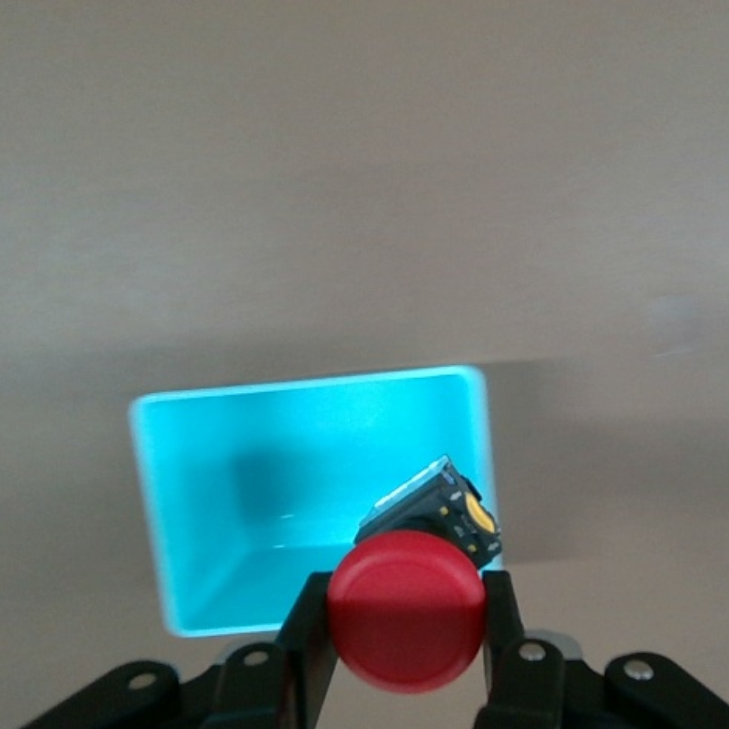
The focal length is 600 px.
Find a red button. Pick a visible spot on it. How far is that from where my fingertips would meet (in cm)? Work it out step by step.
Where the fingertips would meet: at (410, 606), depth: about 16.4 cm
Red button: at (406, 596), depth: about 13.7 cm
Forward = object depth - fingertip depth = 13.7 - 16.4 = -2.7 cm
Right of the fingertips: about 0.1 cm
Down from the fingertips: about -1.3 cm
Distance = sqrt(forward^2 + right^2 + down^2) = sqrt((-2.7)^2 + 0.1^2 + (-1.3)^2) = 3.0 cm
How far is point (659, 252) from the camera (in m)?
0.306
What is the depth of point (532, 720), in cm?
9.0
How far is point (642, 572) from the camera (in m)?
0.329
